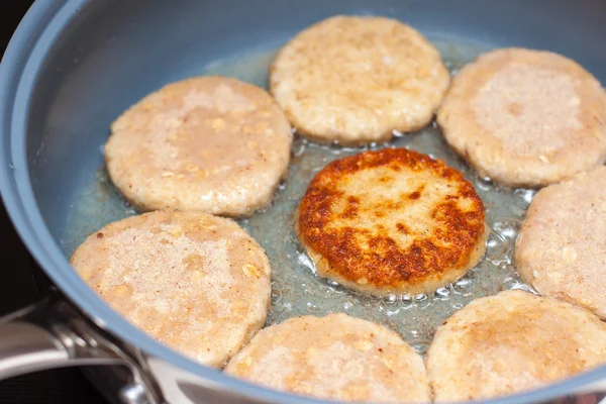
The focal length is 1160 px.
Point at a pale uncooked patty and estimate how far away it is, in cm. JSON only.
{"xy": [334, 361], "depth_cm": 46.0}
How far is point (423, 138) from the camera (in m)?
0.580
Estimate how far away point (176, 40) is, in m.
0.605
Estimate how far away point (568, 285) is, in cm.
50.1
